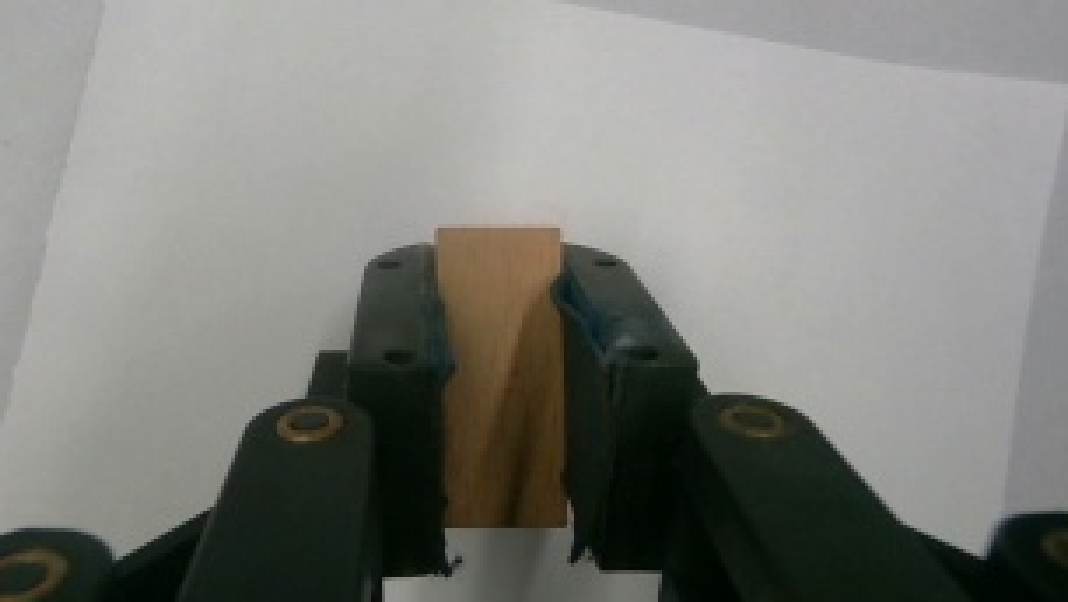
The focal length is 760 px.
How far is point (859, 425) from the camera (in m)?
0.109
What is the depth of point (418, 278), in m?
0.095
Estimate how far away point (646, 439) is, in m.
0.081
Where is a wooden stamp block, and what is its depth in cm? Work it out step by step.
Location: (502, 369)
Edge pixels: (498, 228), (504, 525)
Size in the image = √((504 − 498)² + (525 − 228)²) = 297 px
Real size ≈ 3.8 cm
Depth = focal length × real size ÷ size in the image = 760 × 3.8 ÷ 297 = 9.7 cm
